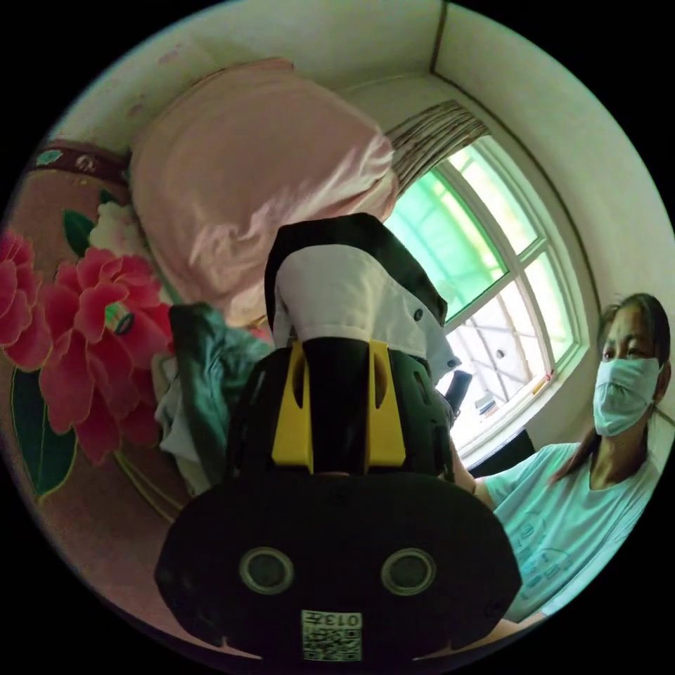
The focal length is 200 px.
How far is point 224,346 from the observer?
1.103 feet

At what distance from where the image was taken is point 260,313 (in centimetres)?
79.5

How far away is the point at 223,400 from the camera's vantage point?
0.30m

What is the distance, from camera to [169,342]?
43.5cm
